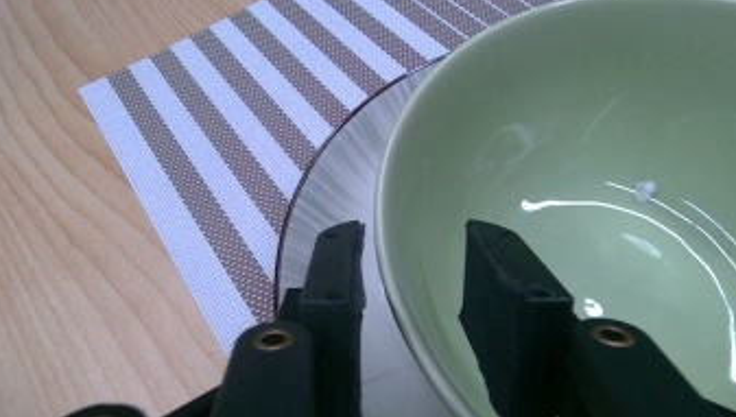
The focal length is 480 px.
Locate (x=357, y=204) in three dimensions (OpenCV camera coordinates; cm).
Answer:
(-0.4, -0.1, 16.5)

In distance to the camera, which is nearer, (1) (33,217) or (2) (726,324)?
(2) (726,324)

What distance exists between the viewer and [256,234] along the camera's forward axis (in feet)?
0.597

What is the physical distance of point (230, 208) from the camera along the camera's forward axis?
0.190 metres

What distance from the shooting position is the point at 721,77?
0.130 meters

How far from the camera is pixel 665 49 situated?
131 mm

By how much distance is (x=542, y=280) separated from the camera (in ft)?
0.241

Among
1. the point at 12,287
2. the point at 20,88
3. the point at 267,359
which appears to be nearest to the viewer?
the point at 267,359

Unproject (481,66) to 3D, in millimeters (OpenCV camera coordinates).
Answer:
(30, -38, 127)

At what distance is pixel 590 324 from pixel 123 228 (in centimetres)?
17.9

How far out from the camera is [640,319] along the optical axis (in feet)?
0.475

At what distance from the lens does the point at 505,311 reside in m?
0.075

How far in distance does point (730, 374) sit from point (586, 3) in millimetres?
110

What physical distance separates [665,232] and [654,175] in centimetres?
1.9

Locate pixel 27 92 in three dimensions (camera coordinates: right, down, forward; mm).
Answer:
(-171, -58, 241)

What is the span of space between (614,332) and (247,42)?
22.6 cm

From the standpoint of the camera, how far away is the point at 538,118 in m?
0.146

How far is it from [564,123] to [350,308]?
4.24 inches

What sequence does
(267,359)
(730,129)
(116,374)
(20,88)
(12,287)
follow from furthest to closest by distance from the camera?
(20,88)
(12,287)
(116,374)
(730,129)
(267,359)

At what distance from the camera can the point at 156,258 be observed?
18.1cm

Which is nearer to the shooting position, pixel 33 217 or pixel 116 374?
pixel 116 374

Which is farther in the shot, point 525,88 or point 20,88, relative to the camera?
point 20,88

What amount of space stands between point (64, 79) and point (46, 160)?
53mm
